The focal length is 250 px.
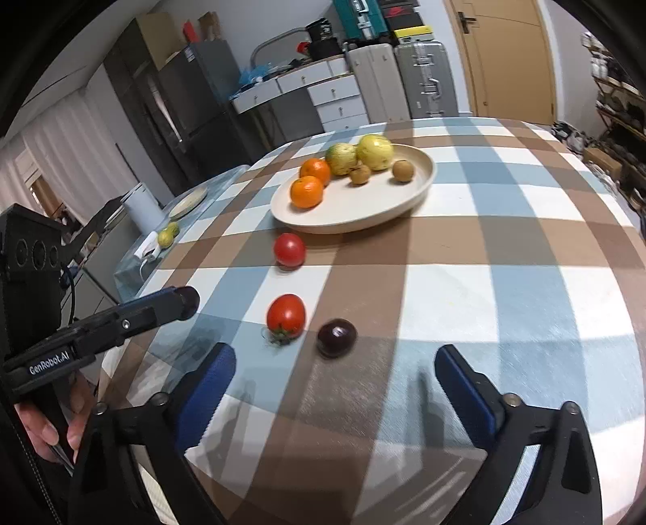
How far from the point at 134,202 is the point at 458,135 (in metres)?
1.202

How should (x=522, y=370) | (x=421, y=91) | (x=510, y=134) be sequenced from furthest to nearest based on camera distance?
(x=421, y=91) → (x=510, y=134) → (x=522, y=370)

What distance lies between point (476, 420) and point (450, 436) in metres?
0.051

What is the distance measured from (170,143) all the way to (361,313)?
9.654 ft

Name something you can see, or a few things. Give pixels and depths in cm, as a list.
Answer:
- tomato (286, 316): 16.7 cm
- worktop (504, 290): 14.6 cm
- plate (387, 210): 20.6 cm

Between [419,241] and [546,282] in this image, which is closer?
[546,282]

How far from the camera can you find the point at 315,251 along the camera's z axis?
0.241 m

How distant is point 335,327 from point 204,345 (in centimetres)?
13.5

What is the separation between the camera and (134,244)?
937mm

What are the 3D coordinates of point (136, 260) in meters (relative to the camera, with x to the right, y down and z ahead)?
(-0.726, -0.070, 0.691)

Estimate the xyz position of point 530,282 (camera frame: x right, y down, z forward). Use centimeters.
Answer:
(14.4, 0.2, 14.0)

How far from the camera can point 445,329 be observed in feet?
0.476

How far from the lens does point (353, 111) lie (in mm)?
1526

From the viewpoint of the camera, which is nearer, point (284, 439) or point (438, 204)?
point (284, 439)

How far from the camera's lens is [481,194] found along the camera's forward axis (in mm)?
222

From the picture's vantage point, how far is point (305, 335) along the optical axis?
17.7cm

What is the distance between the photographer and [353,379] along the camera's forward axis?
0.472ft

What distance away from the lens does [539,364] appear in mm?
104
